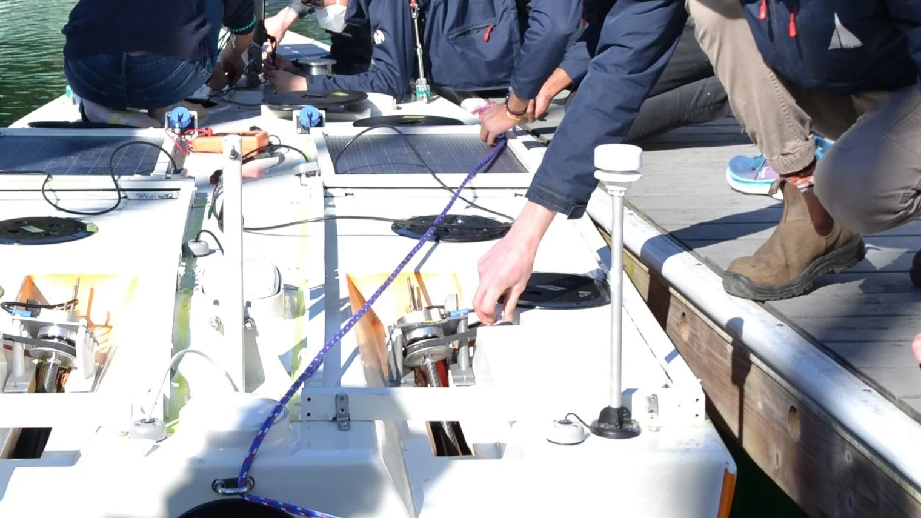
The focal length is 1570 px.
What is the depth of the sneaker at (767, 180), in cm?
539.1
